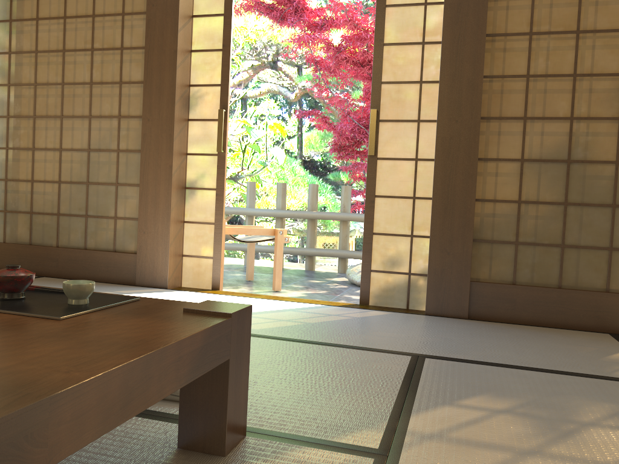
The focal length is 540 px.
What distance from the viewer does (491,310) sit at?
128 inches

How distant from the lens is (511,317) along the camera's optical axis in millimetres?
3213

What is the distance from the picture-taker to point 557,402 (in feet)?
5.92

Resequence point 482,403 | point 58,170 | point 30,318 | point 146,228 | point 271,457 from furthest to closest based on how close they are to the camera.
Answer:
point 58,170
point 146,228
point 482,403
point 271,457
point 30,318

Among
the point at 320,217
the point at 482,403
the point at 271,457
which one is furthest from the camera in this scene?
the point at 320,217

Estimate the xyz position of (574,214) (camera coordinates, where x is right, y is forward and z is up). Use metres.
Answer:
(1.56, 3.15, 0.10)

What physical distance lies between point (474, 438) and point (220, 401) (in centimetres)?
71

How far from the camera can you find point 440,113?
325cm

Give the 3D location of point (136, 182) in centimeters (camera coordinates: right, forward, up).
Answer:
(-127, 394, 36)

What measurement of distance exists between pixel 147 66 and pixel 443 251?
7.89 feet

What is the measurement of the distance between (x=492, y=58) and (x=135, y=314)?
280 centimetres

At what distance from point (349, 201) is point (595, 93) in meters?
3.40

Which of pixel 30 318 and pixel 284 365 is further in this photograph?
pixel 284 365

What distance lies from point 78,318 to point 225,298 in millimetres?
2347

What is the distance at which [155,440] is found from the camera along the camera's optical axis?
1360mm

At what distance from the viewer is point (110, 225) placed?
13.2 ft

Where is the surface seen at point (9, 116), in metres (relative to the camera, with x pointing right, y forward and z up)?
(-2.37, 4.23, 0.91)

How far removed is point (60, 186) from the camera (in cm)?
413

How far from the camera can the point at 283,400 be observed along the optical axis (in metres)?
1.69

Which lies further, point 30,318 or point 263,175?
point 263,175

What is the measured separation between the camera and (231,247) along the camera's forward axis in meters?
6.56

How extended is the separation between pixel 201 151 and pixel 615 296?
284 cm
